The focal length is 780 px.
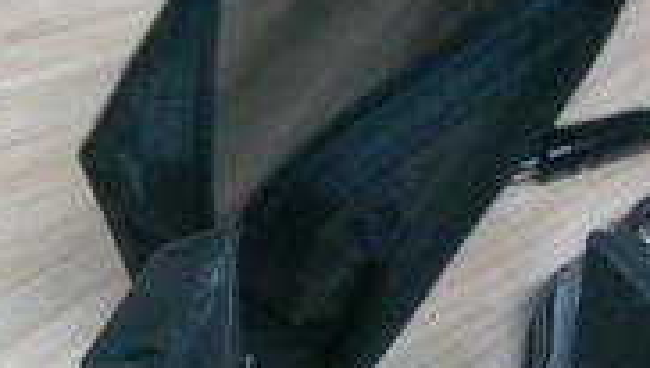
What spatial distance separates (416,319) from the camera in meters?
0.193

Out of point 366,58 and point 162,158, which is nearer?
point 162,158

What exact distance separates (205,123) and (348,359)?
59 mm

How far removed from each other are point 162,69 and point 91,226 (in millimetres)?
75

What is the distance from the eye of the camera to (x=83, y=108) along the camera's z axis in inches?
9.40

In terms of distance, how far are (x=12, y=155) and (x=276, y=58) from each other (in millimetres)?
88

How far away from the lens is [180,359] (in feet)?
0.249

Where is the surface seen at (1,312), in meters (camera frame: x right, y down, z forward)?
(-0.079, 0.032, 0.189)

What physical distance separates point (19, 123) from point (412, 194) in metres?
0.141

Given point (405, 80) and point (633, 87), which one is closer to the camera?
point (405, 80)

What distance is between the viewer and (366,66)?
25.9 centimetres

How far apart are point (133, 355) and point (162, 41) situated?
90mm

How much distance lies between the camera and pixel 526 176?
22.4cm

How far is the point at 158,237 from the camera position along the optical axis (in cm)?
15.2

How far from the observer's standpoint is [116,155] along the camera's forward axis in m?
0.144

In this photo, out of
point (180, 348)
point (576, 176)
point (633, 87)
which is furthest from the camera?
point (633, 87)

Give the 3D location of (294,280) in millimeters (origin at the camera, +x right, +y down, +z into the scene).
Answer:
(-6, 18, 144)

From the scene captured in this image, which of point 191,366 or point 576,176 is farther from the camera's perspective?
point 576,176

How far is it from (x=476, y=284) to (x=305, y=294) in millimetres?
71

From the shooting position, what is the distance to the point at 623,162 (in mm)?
235

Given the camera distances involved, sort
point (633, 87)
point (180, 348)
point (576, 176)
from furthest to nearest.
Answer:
point (633, 87), point (576, 176), point (180, 348)

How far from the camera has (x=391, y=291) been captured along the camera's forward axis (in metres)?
0.153

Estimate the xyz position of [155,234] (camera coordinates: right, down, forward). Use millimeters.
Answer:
(-33, 10, 152)
